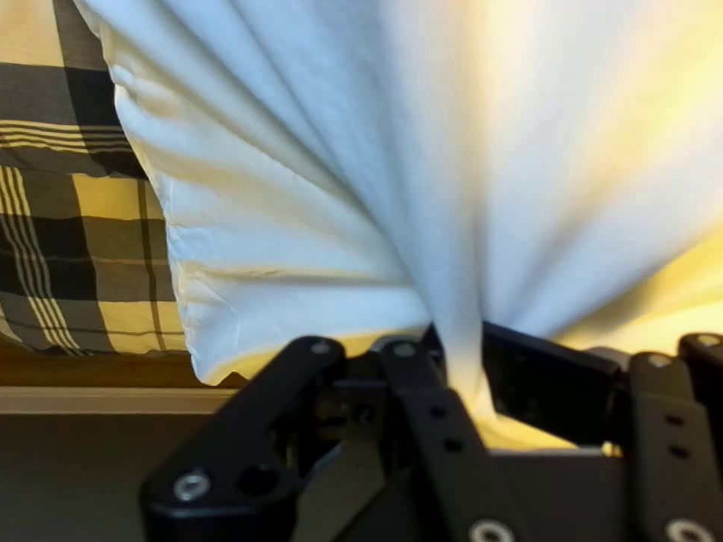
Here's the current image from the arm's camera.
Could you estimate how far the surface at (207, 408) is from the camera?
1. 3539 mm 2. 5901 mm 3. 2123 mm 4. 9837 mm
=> 3
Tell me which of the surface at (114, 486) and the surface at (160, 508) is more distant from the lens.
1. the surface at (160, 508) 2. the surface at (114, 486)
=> 2
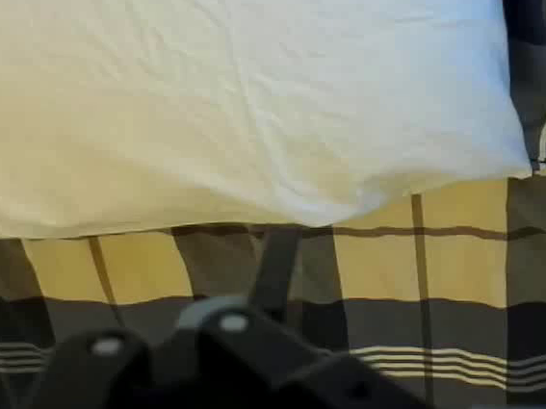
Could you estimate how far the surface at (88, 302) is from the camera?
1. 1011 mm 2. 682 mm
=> 2
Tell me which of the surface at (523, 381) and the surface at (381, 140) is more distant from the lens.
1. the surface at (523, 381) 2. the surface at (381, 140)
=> 1
